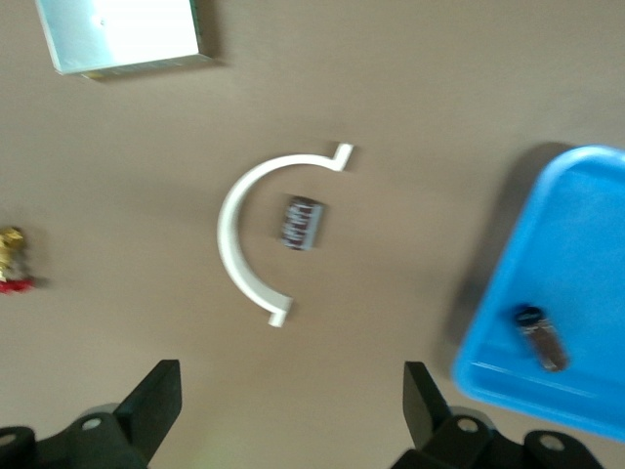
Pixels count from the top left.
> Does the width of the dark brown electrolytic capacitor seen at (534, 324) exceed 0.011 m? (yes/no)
Yes
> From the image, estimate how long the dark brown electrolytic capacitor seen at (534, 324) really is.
0.068 m
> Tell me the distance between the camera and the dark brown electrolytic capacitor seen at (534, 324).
0.358 m
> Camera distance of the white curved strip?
0.391 m
